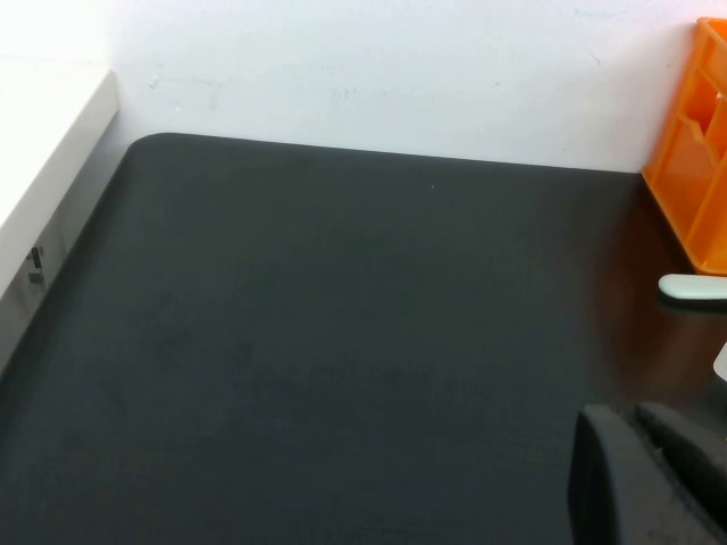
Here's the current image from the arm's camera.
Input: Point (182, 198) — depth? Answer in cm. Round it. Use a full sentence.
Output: The camera sees point (182, 198) at a depth of 49 centimetres.
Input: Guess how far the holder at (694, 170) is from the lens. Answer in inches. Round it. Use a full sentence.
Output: The estimated depth of the holder at (694, 170) from the camera is 19 inches.
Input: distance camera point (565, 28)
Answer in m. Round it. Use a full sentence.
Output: In this image, the depth of point (565, 28) is roughly 0.49 metres.
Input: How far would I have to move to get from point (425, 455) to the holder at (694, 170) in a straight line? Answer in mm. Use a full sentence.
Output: The real-world distance between point (425, 455) and the holder at (694, 170) is approximately 291 millimetres.
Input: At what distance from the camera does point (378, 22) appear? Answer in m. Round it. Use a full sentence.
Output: The depth of point (378, 22) is 0.50 metres.
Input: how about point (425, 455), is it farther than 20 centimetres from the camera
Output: Yes.
